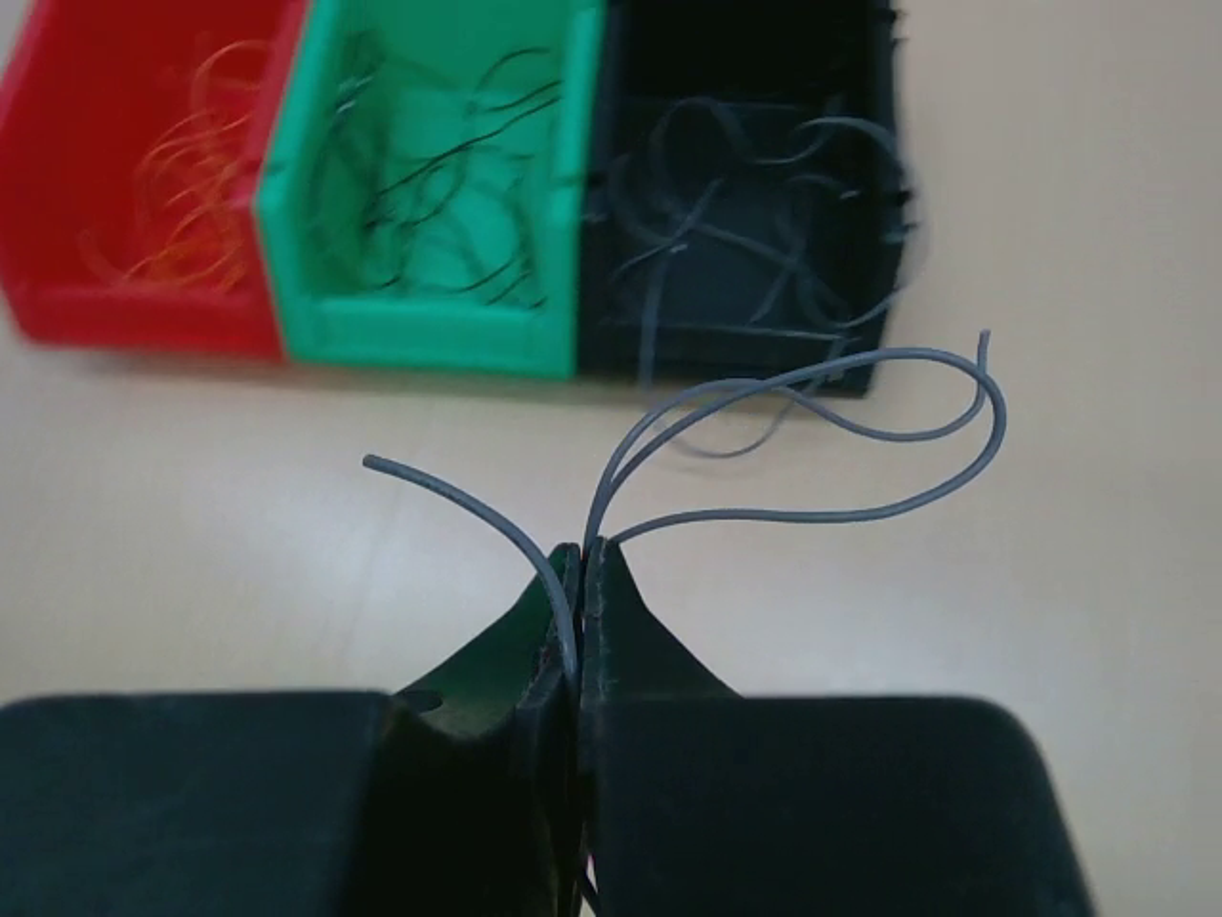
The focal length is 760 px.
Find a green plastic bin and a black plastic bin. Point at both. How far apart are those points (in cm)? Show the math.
Green plastic bin: at (409, 256), depth ≈ 35.6 cm
Black plastic bin: at (778, 65), depth ≈ 35.2 cm
Gap in the image plane ≈ 19.5 cm
Depth gap = 35.6 - 35.2 = 0.4 cm
Distance = √(gap in the image plane² + depth gap²) = √(19.5² + 0.4²) = 19.5 cm
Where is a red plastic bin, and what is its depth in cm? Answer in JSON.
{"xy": [104, 77], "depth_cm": 34.8}
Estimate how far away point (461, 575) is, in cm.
31.3
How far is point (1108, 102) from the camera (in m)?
0.381
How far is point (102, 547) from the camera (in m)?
0.321
